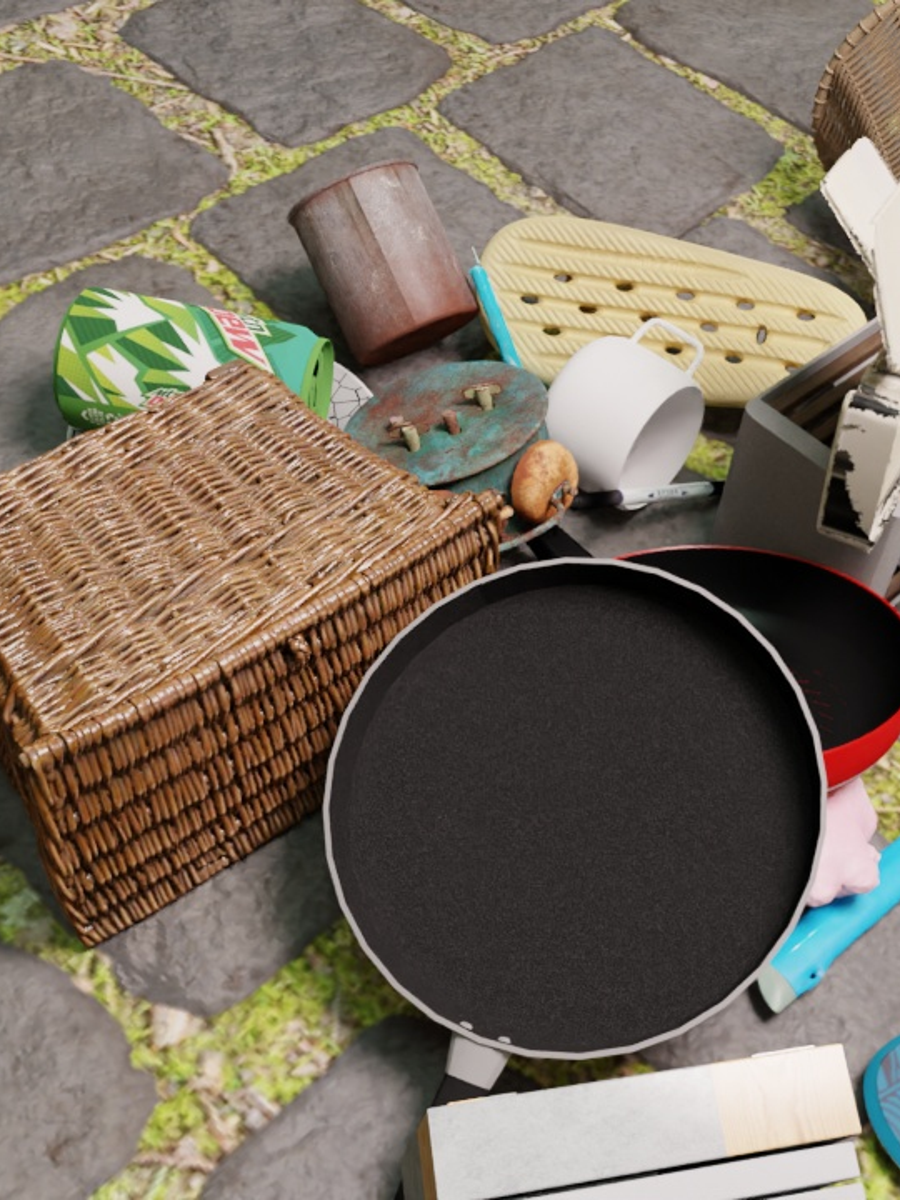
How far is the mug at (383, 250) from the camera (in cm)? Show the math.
Edge pixels: (345, 177), (425, 348)
Physical size across the line of sight ≈ 12.3 cm
Size in the image = √((425 - 345)² + (348 - 177)²) = 189 px
Focal length ≈ 1530 px
Depth = focal length · physical size / size in the image = 1530 · 12.3 / 189 = 99.6 cm
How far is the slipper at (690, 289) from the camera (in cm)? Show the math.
Edge pixels: (480, 257), (868, 321)
Physical size across the line of sight ≈ 26.2 cm
Size in the image = √((868 - 480)² + (321 - 257)²) = 393 px
Depth = focal length · physical size / size in the image = 1530 · 26.2 / 393 = 102.0 cm
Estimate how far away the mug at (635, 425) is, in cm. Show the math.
Edge pixels: (635, 333), (635, 508)
Physical size across the line of sight ≈ 10.8 cm
Size in the image = 508 - 333 = 175 px
Depth = focal length · physical size / size in the image = 1530 · 10.8 / 175 = 94.4 cm
